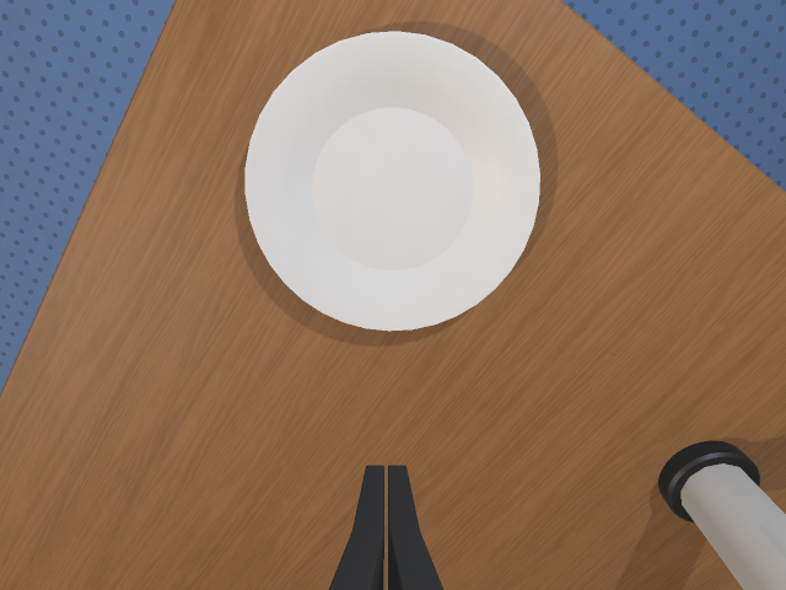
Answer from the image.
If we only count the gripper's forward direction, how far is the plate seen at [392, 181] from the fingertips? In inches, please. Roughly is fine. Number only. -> 12
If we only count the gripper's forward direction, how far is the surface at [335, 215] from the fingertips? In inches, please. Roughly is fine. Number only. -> 12
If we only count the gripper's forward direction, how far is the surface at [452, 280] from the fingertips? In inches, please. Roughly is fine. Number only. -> 11
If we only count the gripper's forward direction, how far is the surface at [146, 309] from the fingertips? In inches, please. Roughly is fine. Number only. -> 12
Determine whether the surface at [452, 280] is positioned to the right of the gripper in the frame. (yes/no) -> yes
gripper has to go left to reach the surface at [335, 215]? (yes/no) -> yes
